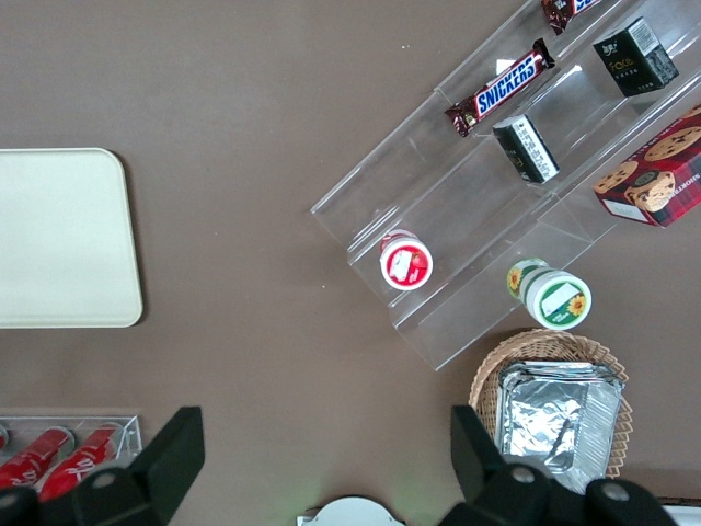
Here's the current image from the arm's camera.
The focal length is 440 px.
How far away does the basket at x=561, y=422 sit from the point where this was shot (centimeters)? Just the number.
60.3

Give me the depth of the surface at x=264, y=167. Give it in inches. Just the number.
23.3

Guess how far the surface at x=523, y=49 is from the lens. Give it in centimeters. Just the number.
54.5

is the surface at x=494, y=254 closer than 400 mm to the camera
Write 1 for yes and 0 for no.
0

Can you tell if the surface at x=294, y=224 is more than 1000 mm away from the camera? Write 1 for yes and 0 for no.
0

